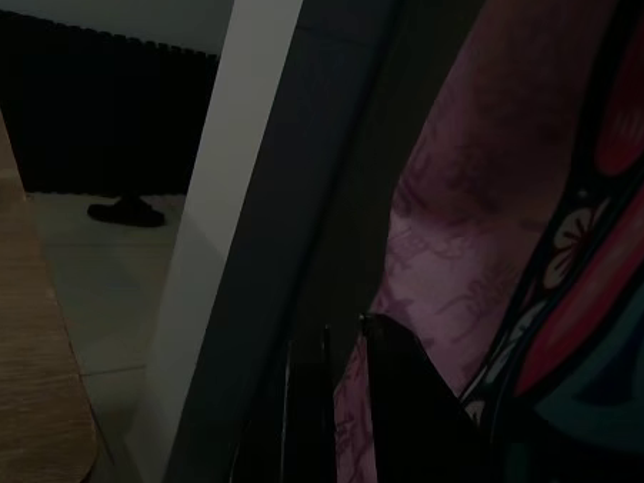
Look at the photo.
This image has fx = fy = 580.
Compared with point (269,67), is the pink shirt located at (581,157) farther from the camera? Answer yes or no. No.
How far is point (250,350) from where the picture was taken? Answer in a sentence. It's about 80.7 centimetres away.
Guess how far point (459,412) is from the lens. Tell me briefly. 7.6 centimetres from the camera.
Is point (54,399) set back farther from the camera than point (196,437)? Answer yes or no. No.
From this vantage point, how far off is point (539,89)? Answer in a sentence. It's 18.9 centimetres away.
Depth reading at point (589,40)? Tell me briefly. Maybe 18.0 centimetres.
Kindly provide the distance between the pink shirt located at (581,157) and point (539,89). Tell me briefly. About 2.6 centimetres apart.
